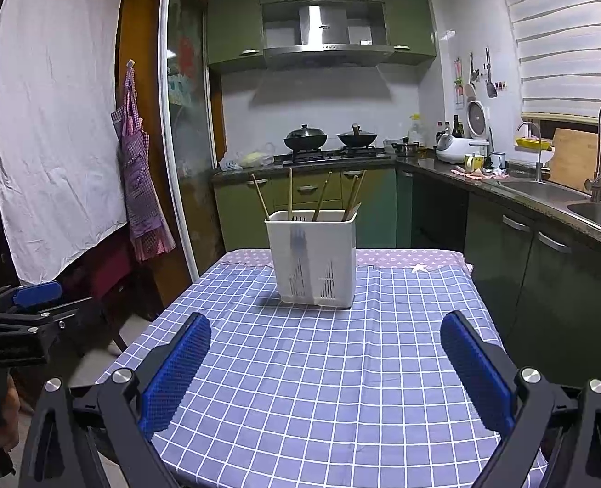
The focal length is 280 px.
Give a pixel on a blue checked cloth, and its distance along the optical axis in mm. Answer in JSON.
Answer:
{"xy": [324, 371], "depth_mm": 350}

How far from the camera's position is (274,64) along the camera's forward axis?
74.06 inches

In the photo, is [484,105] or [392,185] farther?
[392,185]

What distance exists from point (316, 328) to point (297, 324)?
3.2cm

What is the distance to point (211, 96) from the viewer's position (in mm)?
1889

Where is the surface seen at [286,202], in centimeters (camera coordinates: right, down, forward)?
(-9.7, -28.5, 192.3)

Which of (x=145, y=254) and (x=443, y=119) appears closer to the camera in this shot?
(x=145, y=254)

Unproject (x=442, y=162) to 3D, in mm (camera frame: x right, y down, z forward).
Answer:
(865, -504, 1535)

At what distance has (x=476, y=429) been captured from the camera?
0.704 ft

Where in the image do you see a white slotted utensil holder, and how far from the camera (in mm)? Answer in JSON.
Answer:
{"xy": [310, 257], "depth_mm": 459}

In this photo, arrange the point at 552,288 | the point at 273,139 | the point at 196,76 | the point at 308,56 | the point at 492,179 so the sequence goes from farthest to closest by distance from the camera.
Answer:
the point at 273,139 → the point at 308,56 → the point at 196,76 → the point at 492,179 → the point at 552,288

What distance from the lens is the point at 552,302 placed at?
56.4 centimetres

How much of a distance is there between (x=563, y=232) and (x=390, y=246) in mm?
1571

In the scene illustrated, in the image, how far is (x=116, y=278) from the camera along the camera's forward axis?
52.14 inches

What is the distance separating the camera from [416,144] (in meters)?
1.960

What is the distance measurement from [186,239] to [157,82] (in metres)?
0.842

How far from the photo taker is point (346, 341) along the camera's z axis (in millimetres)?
398

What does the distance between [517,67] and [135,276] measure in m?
2.590

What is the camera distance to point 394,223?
2.007 metres
